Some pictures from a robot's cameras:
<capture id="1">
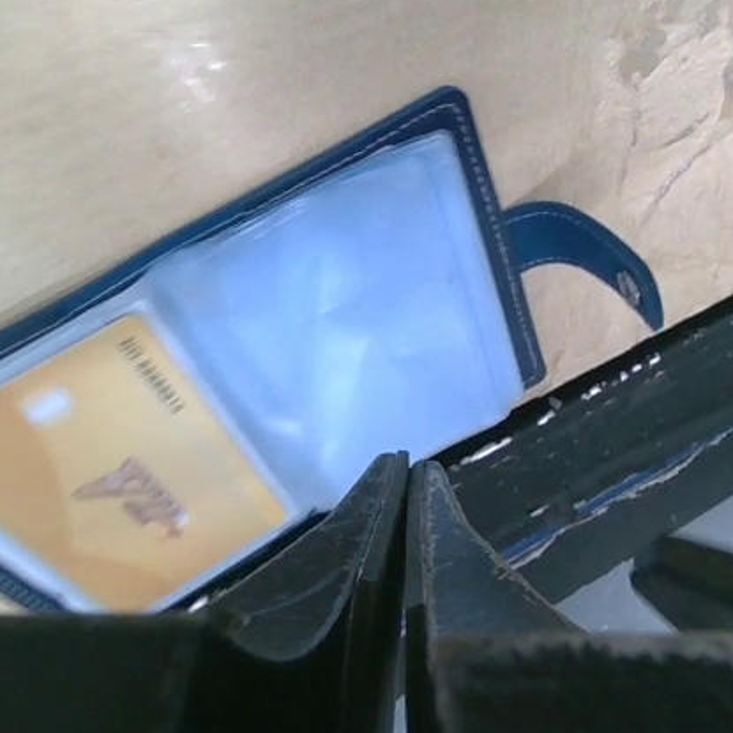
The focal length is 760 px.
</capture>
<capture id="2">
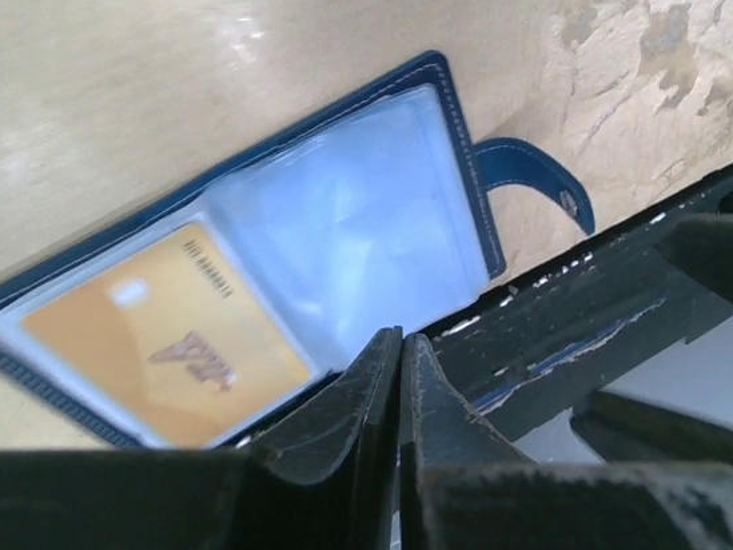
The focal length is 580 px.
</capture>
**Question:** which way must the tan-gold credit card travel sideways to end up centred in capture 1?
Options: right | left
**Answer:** right

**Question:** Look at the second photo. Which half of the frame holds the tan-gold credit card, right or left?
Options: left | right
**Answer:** left

